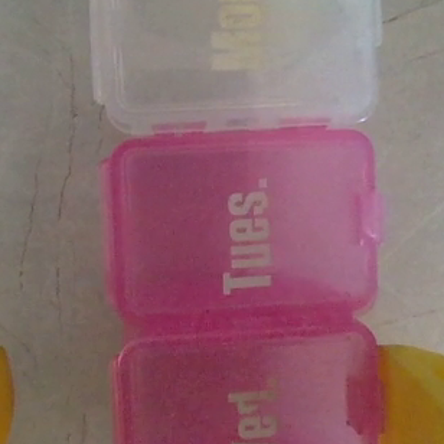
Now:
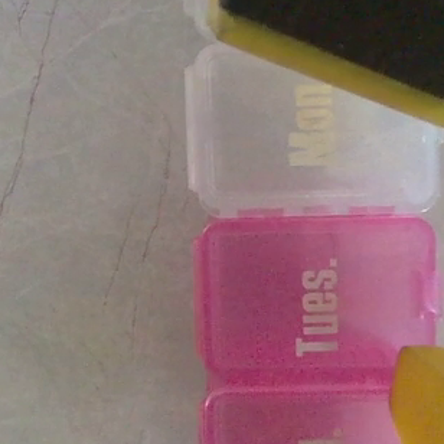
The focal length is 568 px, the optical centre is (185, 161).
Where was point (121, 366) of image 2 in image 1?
[50, 344]
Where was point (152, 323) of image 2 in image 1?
[79, 288]
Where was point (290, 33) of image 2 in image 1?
moved
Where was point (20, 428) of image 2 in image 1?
out of view
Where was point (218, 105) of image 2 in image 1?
[119, 2]
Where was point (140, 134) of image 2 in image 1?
[37, 70]
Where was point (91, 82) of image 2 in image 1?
out of view
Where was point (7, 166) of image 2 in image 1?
out of view
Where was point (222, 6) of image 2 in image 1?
moved
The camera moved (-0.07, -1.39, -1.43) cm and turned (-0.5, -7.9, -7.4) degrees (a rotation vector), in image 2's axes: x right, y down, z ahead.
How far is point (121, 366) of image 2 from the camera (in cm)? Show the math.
In image 1: (50, 344)
Lens distortion: small
Corrected for the turn = (50, 344) rotated by (0.5, 7.9, 7.4) degrees = (109, 321)
Disparity in y = 321 - 366 = -45 px
Pixels from centre = 321 - 161 = 160 px
Depth = (focal length * move down - pixels from centre * move ahead) / disparity = (568 * (-1.39) - 160 * (-1.43)) / (-45) = (-789.52 - (-228.8)) / (-45) = -560.72 / (-45) = 12.5 cm
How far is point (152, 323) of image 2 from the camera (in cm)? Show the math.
In image 1: (79, 288)
Lens distortion: small
Corrected for the turn = (79, 288) rotated by (0.5, 7.9, 7.4) degrees = (144, 271)
Disparity in y = 271 - 323 = -52 px
Pixels from centre = 271 - 161 = 110 px
Depth = (focal length * move down - pixels from centre * move ahead) / disparity = (568 * (-1.39) - 110 * (-1.43)) / (-52) = (-789.52 - (-157.3)) / (-52) = -632.22 / (-52) = 12.2 cm
